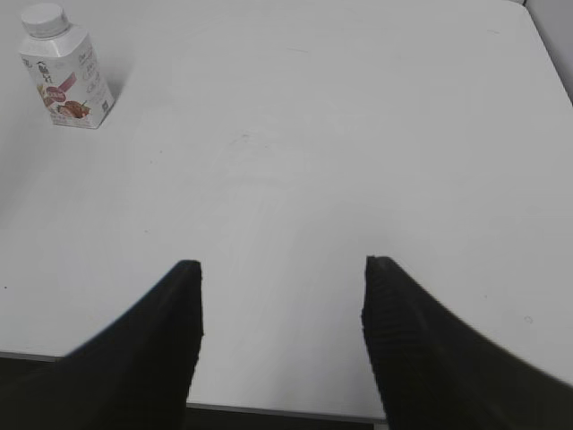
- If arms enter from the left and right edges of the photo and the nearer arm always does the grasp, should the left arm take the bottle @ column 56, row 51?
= yes
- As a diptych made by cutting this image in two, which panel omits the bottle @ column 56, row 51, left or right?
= right
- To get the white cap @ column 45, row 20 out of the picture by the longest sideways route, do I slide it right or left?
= right
